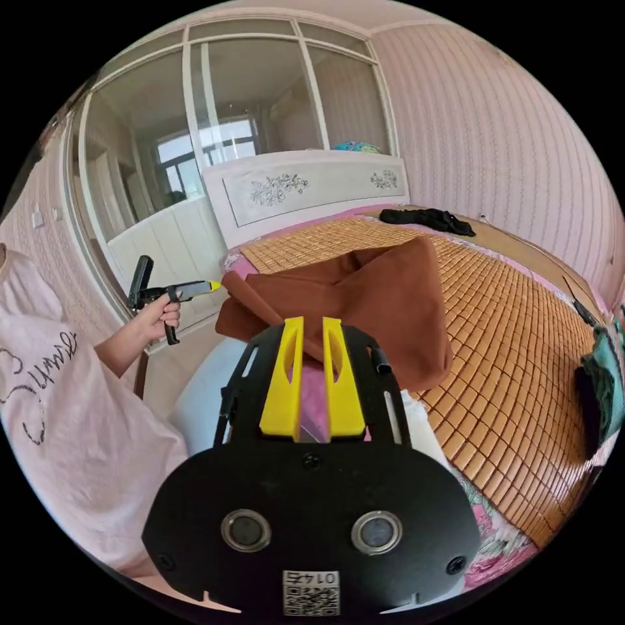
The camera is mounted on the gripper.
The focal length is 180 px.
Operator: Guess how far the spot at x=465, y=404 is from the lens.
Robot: Around 18.4 centimeters.
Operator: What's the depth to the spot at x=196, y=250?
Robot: Around 98.3 centimeters.
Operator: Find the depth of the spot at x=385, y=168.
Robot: Around 125.8 centimeters.
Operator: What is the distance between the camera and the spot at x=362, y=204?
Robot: Around 129.2 centimeters.
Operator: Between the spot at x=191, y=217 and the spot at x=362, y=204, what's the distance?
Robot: Around 126.3 centimeters.
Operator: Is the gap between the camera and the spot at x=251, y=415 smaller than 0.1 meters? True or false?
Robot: True.
